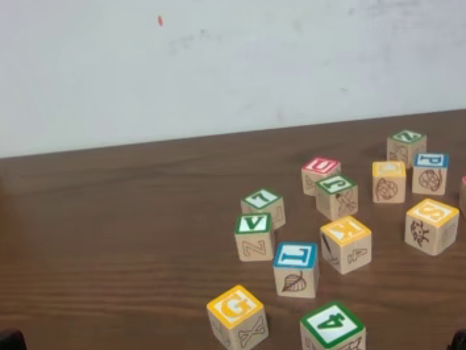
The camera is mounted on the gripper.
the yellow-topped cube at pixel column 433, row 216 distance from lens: 13.2 inches
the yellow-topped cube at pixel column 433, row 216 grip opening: 1.6 inches
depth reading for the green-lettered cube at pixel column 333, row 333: 10.2 inches
